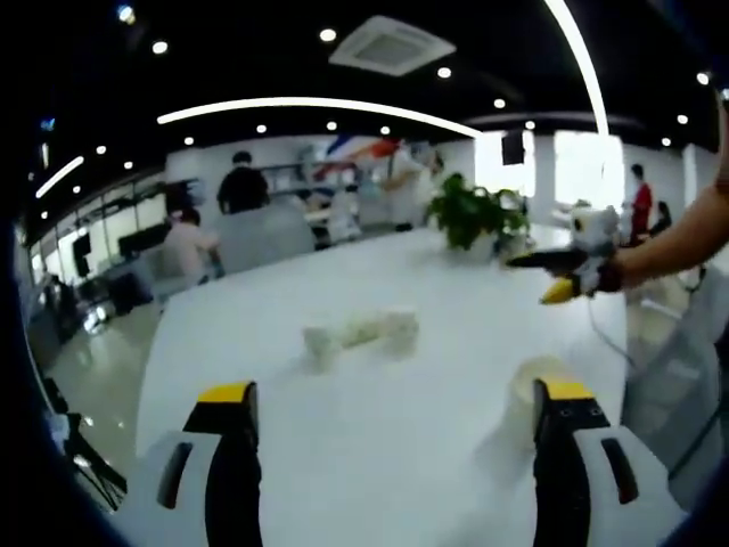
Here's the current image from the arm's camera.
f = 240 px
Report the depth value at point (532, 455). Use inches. The depth is 7.5 in.
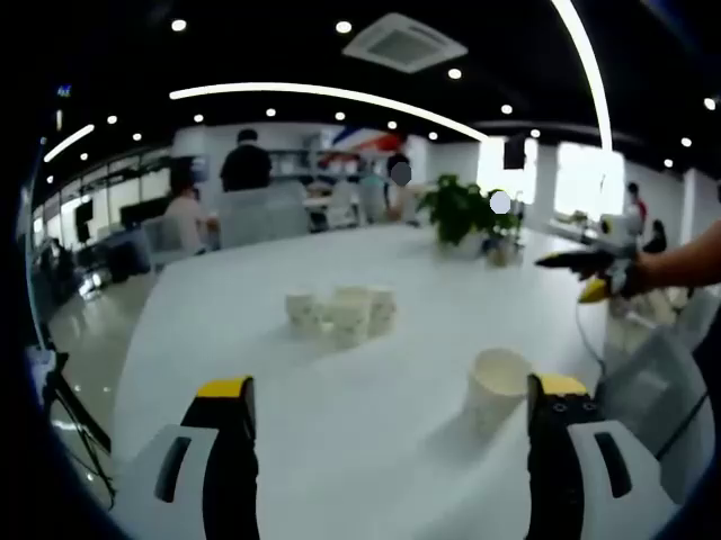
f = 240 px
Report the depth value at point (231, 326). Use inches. The depth is 15.7 in.
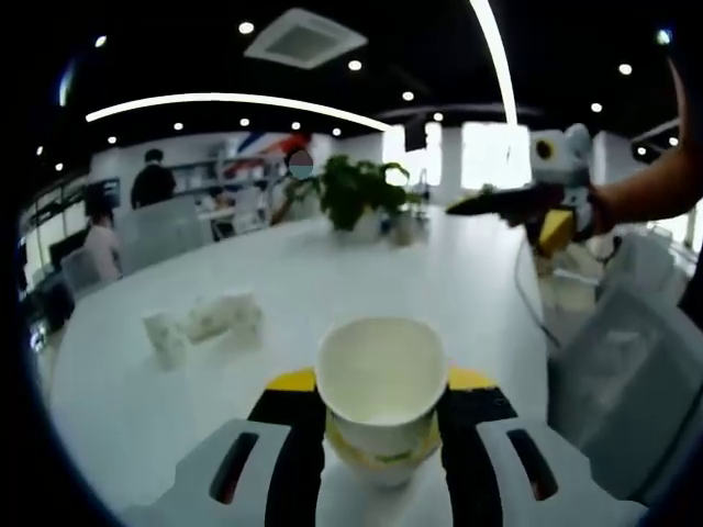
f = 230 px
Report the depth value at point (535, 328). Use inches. The depth is 12.2 in.
